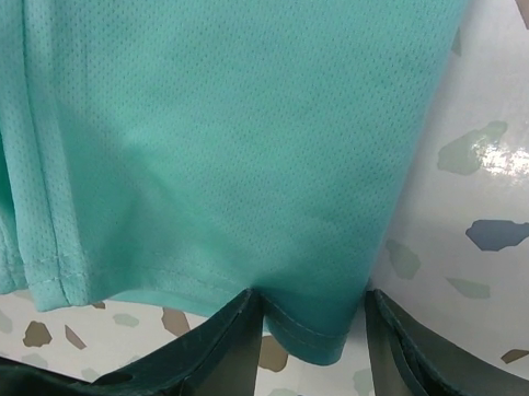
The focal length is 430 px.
> Tell me the sideways distance I'd have to cover to line up with the teal cloth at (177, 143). I need it in millimetres.
left by 40mm
